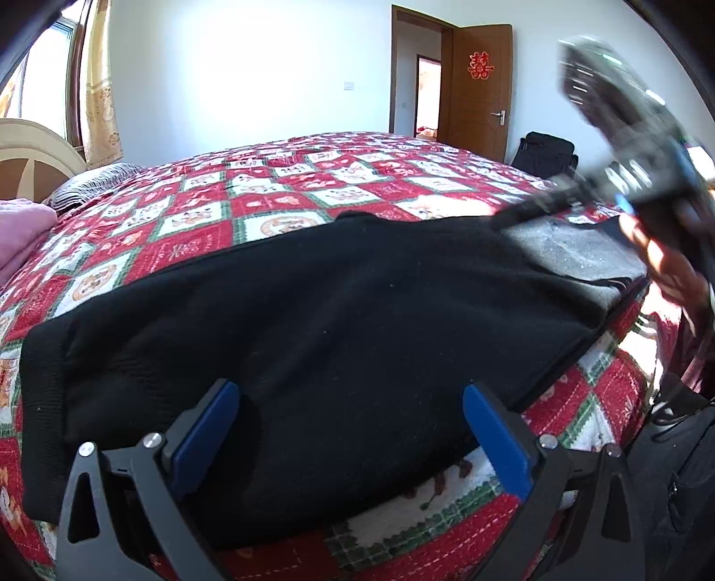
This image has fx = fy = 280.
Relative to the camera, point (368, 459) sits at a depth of 91 mm.
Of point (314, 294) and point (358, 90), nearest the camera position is point (314, 294).
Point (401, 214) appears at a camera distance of 276 mm.
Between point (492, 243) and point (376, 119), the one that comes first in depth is point (492, 243).
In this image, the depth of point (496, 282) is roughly 160 mm.
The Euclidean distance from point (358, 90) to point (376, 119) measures 348 mm.
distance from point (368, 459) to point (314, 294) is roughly 82 mm
